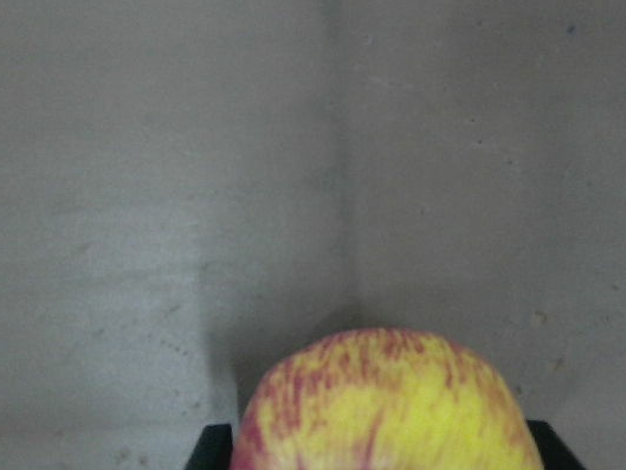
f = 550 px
Input: 30 centimeters: is the spot at (191, 31) farther than that from the camera? Yes or no?
Output: no
Input: what is distance of the spot at (228, 175) to the camera
Output: roughly 14.8 centimeters
Input: Estimate the true distance between the spot at (208, 419) and the spot at (191, 31).
Output: roughly 10.4 centimeters
Input: Camera distance of the spot at (535, 308)?
Output: roughly 14.7 centimeters
Input: At what distance from the camera does the spot at (253, 171) appear?
Output: roughly 14.7 centimeters
